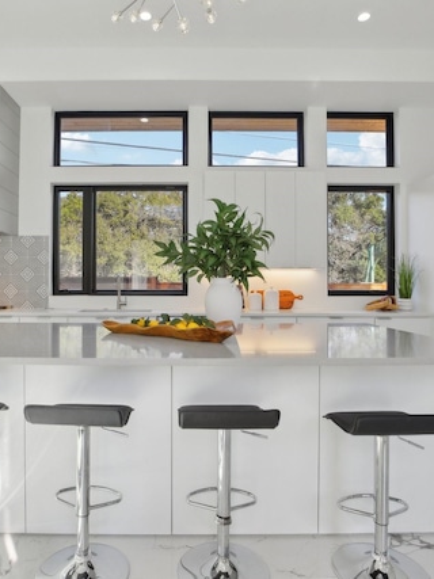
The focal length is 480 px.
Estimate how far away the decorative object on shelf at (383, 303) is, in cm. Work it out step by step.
Opposite edges: (364, 306), (397, 306)
Actual span ≈ 32.8 cm
Span in pixels = 397 - 364 = 33 px
Distance from the camera = focal length · actual span / span in pixels = 480 · 32.8 / 33 = 477.1 cm
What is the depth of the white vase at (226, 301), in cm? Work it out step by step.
Opposite edges: (223, 277), (223, 321)
Actual span ≈ 26.4 cm
Span in pixels = 321 - 277 = 44 px
Distance from the camera = focal length · actual span / span in pixels = 480 · 26.4 / 44 = 288.0 cm
